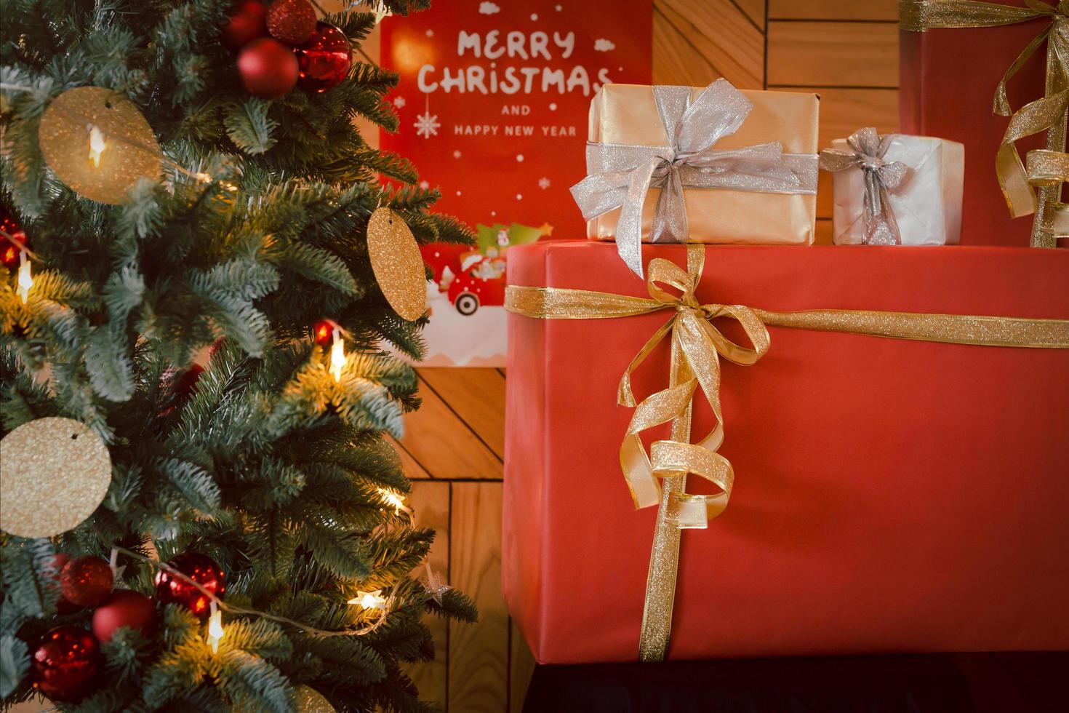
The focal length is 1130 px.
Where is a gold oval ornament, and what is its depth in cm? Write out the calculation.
Position in the image: (98, 143)
Endpoints: (48, 105), (157, 180)
Span in the image = sqrt((157 - 48)**2 + (180 - 105)**2) = 132 px
Physical span ~ 9.6 cm
Distance from the camera = focal length * physical span / span in the image = 1130 * 9.6 / 132 = 82.2 cm
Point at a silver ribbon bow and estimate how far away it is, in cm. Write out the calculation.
Position in the image: (686, 166)
Endpoints: (577, 201), (814, 154)
Span in the image = sqrt((814 - 577)**2 + (201 - 154)**2) = 242 px
Physical span ~ 22.4 cm
Distance from the camera = focal length * physical span / span in the image = 1130 * 22.4 / 242 = 104.6 cm
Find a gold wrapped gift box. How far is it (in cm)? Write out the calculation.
Position in the image: (718, 202)
Endpoints: (589, 132), (816, 198)
Span in the image = sqrt((816 - 589)**2 + (198 - 132)**2) = 236 px
Physical span ~ 22.4 cm
Distance from the camera = focal length * physical span / span in the image = 1130 * 22.4 / 236 = 107.3 cm
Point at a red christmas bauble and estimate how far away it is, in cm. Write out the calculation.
Position in the image: (65, 663)
Endpoints: (50, 697), (80, 628)
Span in the image = sqrt((80 - 50)**2 + (697 - 628)**2) = 75 px
Physical span ~ 5.3 cm
Distance from the camera = focal length * physical span / span in the image = 1130 * 5.3 / 75 = 79.9 cm
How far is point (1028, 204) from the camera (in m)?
1.211
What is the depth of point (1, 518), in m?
0.795
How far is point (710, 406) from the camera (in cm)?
101.8
